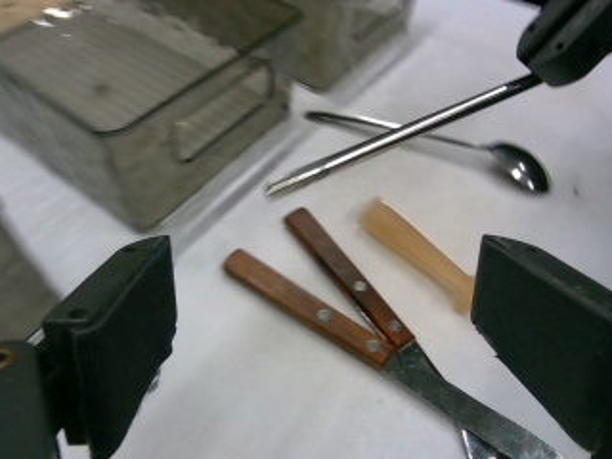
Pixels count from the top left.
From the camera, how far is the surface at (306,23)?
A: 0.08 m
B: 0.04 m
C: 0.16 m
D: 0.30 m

D: 0.30 m

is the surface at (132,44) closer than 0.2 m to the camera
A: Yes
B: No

B: No

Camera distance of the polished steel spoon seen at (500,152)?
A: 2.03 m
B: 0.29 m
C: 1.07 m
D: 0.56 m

B: 0.29 m

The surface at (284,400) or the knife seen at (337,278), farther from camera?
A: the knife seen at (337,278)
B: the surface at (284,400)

A: the knife seen at (337,278)

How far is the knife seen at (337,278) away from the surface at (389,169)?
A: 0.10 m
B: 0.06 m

A: 0.10 m

